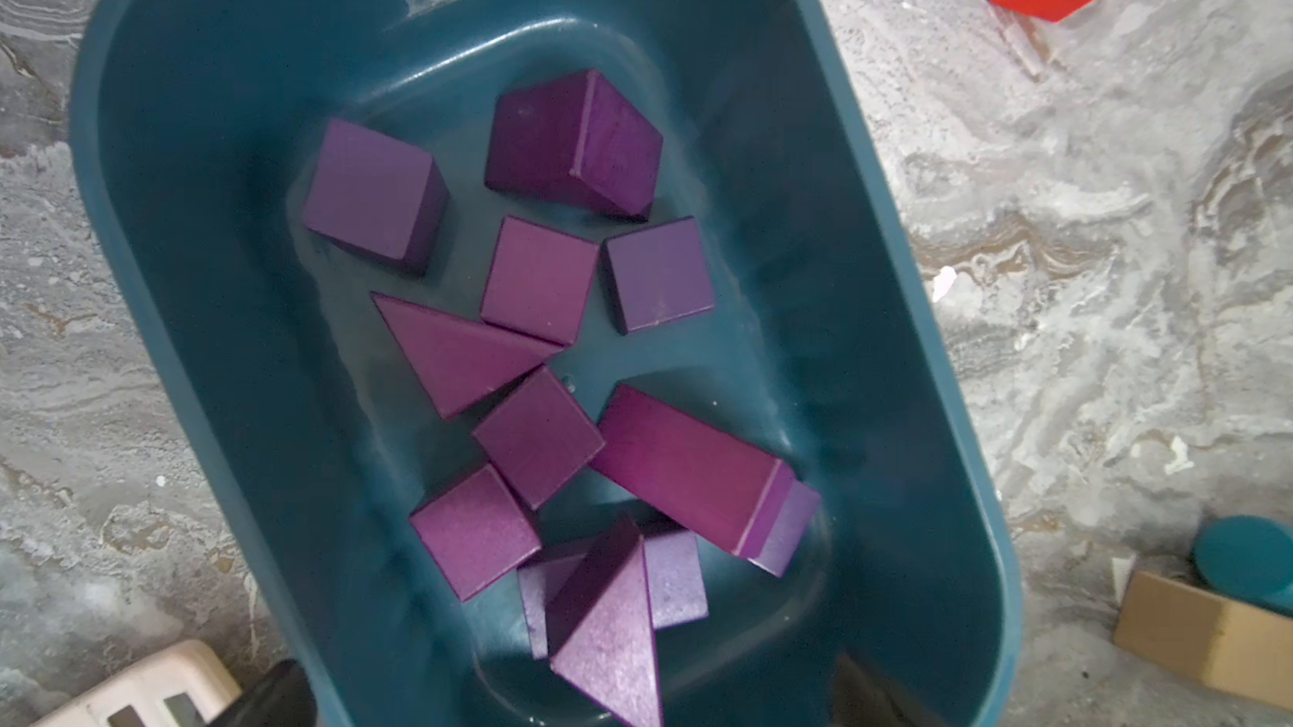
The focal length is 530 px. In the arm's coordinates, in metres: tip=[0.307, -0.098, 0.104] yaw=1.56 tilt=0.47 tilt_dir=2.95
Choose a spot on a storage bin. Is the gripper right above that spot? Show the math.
Storage bin: pixel (200, 226)
Spot straight below the gripper: (550, 541)
Offset right in the image ~ -0.090 m
Offset up in the image ~ 0.088 m
Image right, in the arm's axes = (cos(yaw), sin(yaw)) = (cos(1.56), sin(1.56)) = (0.011, 1.000)
Image up, in the arm's axes = (-sin(yaw), cos(yaw)) = (-1.000, 0.011)
Move = offset right * image right + offset up * image up = -0.090 * (0.011, 1.000) + 0.088 * (-1.000, 0.011) = (-0.089, -0.089) m
New position = tip + move = (0.307, -0.098) + (-0.089, -0.089) = (0.218, -0.187) m
Distance to move = sqrt((-0.089)**2 + (-0.089)**2) = 0.126 m
Lined up (within 0.02 m)? 0.126 >= 0.02, so no
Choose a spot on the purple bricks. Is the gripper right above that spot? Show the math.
Purple bricks: pixel (372, 205)
Spot straight below the gripper: (550, 541)
Offset right in the image ~ -0.049 m
Offset up in the image ~ 0.095 m
Image right, in the arm's axes = (cos(yaw), sin(yaw)) = (cos(1.56), sin(1.56)) = (0.011, 1.000)
Image up, in the arm's axes = (-sin(yaw), cos(yaw)) = (-1.000, 0.011)
Move = offset right * image right + offset up * image up = -0.049 * (0.011, 1.000) + 0.095 * (-1.000, 0.011) = (-0.096, -0.048) m
New position = tip + move = (0.307, -0.098) + (-0.096, -0.048) = (0.211, -0.146) m
Distance to move = sqrt((-0.096)**2 + (-0.048)**2) = 0.107 m
Lined up (within 0.02 m)? 0.107 >= 0.02, so no
